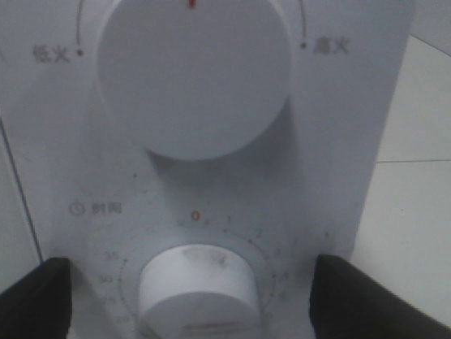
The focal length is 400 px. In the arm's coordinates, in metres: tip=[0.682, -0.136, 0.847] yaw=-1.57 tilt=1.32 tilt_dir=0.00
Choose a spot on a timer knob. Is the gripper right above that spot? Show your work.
Timer knob: at (198, 294)
Going straight down, the gripper lands at: (191, 284)
Error right in the image ~ 0.002 m
Error up in the image ~ -0.007 m
Image right, in the arm's axes = (cos(yaw), sin(yaw)) = (cos(-1.57), sin(-1.57)) = (0.001, -1.000)
Image up, in the arm's axes = (-sin(yaw), cos(yaw)) = (1.000, 0.001)
Move = error right * image right + error up * image up = 0.002 * (0.001, -1.000) + (-0.007) * (1.000, 0.001) = (-0.007, -0.002) m
Target = tip + move = (0.682, -0.136) + (-0.007, -0.002) = (0.675, -0.138) m
Length of the move = sqrt((-0.007)**2 + (-0.002)**2) = 0.007 m
Lined up (within 0.02 m)? 0.007 < 0.02, so yes
